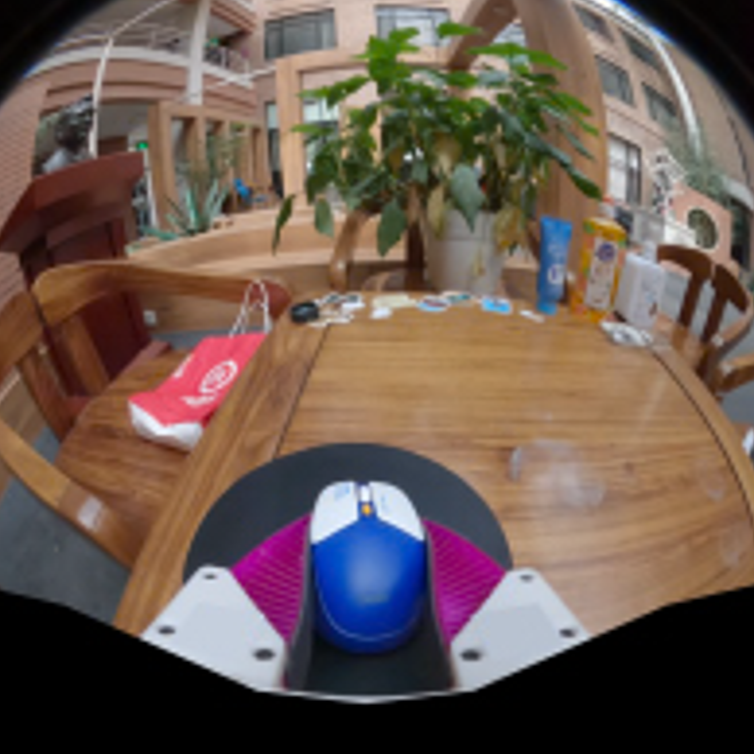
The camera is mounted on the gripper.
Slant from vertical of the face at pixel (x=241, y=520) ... 89 degrees
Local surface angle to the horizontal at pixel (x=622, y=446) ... 0 degrees
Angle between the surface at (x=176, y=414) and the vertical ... 75 degrees
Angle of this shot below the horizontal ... 34 degrees
